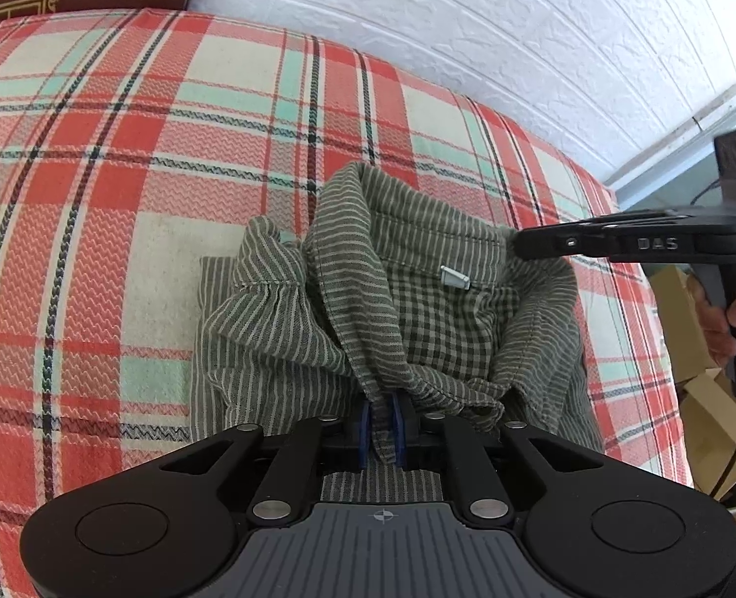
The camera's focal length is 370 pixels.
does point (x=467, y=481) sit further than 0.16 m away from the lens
no
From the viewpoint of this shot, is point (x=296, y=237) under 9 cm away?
no
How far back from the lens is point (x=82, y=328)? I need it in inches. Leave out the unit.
5.6
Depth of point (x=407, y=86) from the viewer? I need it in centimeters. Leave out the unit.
34.5
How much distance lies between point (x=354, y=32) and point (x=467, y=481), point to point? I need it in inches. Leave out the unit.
18.1
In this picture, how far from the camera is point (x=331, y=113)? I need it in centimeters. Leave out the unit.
28.0
